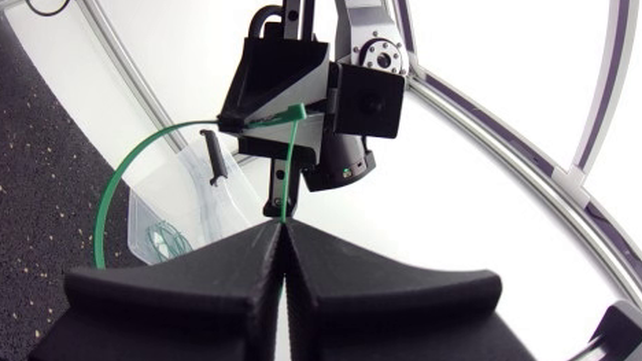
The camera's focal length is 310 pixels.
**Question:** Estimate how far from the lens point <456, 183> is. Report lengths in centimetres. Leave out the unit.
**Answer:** 72.5

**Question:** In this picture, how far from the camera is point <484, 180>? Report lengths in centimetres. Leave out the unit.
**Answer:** 70.3

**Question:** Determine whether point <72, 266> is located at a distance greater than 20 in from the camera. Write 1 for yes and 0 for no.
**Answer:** 0

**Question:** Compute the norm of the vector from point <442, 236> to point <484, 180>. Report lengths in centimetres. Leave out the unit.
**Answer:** 18.9

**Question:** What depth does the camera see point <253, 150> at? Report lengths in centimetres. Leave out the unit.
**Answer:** 18.0

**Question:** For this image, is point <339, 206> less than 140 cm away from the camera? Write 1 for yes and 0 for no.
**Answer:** 1

